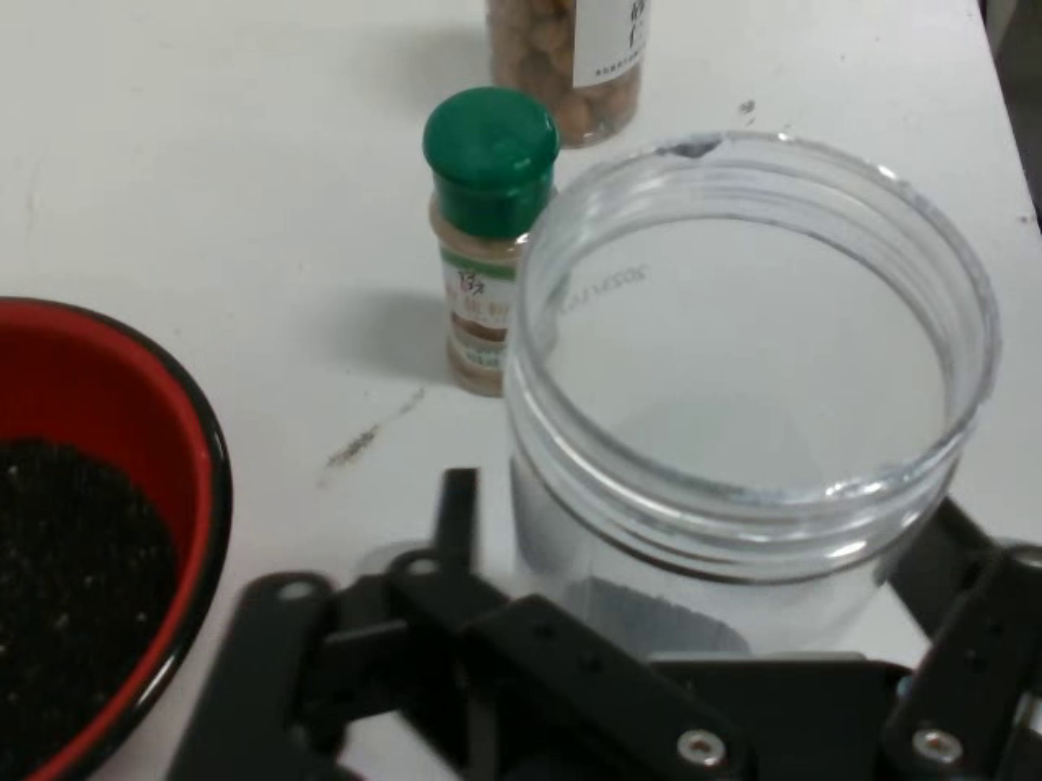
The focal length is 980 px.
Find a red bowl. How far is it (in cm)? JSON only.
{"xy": [88, 383], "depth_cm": 28.7}
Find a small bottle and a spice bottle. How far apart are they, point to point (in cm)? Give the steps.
Small bottle: at (490, 139), depth ≈ 25.6 cm
Spice bottle: at (573, 52), depth ≈ 36.3 cm
Gap in the image plane ≈ 6.5 cm
Depth gap = 36.3 - 25.6 = 10.7 cm
Distance = √(gap in the image plane² + depth gap²) = √(6.5² + 10.7²) = 12.5 cm
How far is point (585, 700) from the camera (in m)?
0.10
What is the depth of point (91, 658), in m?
0.26
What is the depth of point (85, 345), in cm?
27.9
